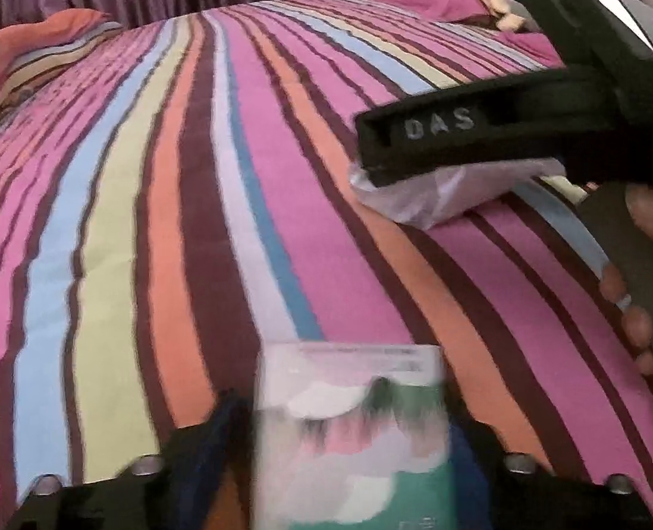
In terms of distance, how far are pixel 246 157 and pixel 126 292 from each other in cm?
10.6

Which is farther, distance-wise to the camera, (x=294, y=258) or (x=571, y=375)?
(x=294, y=258)

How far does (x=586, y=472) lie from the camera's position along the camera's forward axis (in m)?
0.09

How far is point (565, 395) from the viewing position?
0.347 ft

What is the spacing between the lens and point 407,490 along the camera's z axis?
0.239 feet

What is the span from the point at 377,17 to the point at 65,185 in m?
0.65

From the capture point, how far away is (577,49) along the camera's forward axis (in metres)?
0.07

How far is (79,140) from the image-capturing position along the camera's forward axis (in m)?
0.25

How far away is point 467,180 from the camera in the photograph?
0.15 metres

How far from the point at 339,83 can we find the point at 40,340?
0.941 feet

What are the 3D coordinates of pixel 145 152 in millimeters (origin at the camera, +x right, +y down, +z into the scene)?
(-121, -78, 218)

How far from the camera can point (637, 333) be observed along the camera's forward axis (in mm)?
98

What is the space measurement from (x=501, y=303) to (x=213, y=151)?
0.592 feet

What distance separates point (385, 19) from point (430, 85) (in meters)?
0.43

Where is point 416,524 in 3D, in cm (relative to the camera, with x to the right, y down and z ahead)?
(2.1, 5.9, 6.7)

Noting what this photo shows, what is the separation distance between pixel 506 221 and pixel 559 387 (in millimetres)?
88

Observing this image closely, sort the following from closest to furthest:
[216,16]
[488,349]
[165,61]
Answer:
1. [488,349]
2. [165,61]
3. [216,16]

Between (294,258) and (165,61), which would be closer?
(294,258)

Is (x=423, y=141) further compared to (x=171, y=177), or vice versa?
(x=171, y=177)

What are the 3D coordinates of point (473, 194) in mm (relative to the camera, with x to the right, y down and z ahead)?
(66, -33, 155)

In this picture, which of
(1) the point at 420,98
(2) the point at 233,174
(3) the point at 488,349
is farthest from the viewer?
(2) the point at 233,174

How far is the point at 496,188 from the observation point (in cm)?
15.9

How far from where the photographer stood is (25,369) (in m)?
0.11
